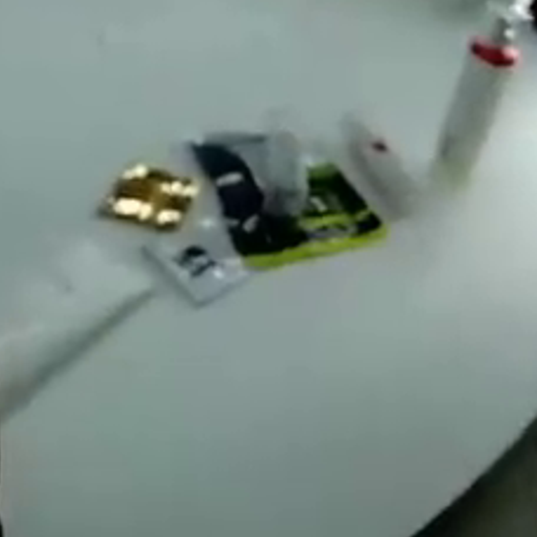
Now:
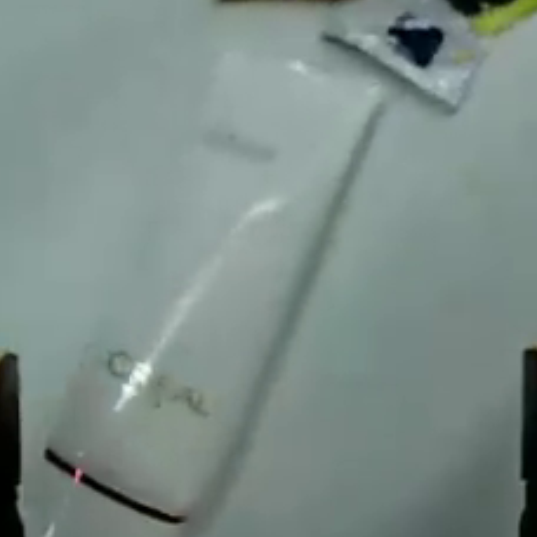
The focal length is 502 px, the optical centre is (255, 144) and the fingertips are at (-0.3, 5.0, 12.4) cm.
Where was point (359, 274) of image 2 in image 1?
[72, 391]
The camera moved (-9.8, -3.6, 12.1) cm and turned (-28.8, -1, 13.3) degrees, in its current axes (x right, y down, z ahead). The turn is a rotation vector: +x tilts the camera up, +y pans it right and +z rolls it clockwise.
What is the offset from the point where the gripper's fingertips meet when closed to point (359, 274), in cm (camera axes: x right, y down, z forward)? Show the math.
Match in image 1: (72, 391)
Lens distortion: too large to triangulate
Depth by eye ~ 15.3 cm
Right of the camera ~ 3.3 cm
Down from the camera ~ 4.1 cm
Offset = (right, down, depth) - fingertips = (3.3, 4.1, 15.3) - (-0.3, 5.0, 12.4) = (3.6, -0.9, 2.9) cm
Between the fingers? no
